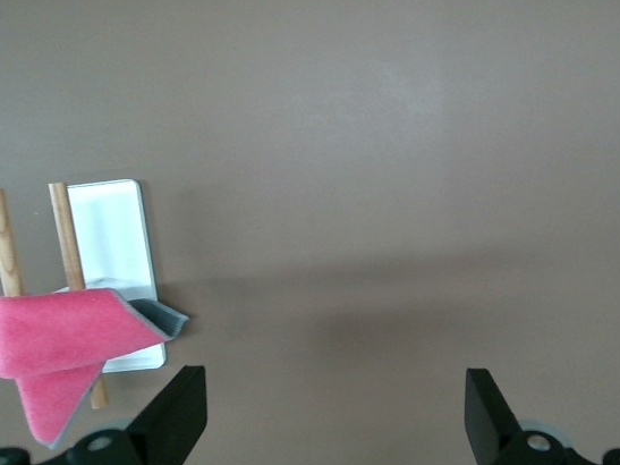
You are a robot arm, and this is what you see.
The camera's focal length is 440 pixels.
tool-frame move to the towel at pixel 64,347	left 29.0 centimeters, down 9.7 centimeters, forward 25.9 centimeters
